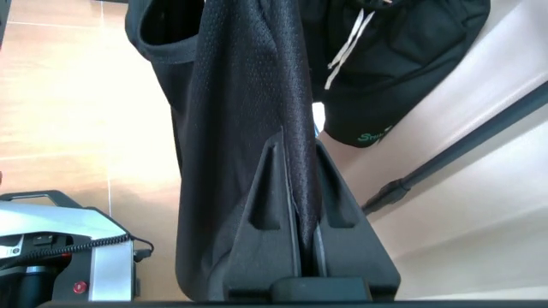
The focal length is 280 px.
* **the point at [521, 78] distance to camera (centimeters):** 50
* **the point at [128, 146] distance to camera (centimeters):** 114
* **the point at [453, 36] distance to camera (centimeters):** 51
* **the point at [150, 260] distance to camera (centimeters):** 97
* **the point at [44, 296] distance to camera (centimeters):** 68
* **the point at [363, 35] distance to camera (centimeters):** 52
